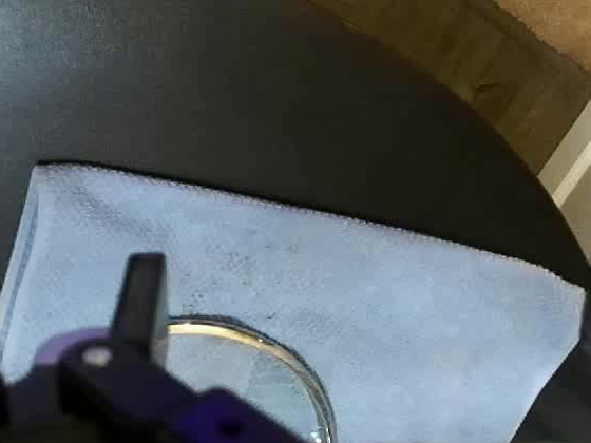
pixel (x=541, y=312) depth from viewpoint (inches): 24
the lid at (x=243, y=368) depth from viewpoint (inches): 22
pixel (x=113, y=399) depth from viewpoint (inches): 4
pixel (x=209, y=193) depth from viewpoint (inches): 20
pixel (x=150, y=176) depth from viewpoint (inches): 19
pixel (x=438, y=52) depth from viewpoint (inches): 54
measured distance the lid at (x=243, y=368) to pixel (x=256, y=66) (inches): 8
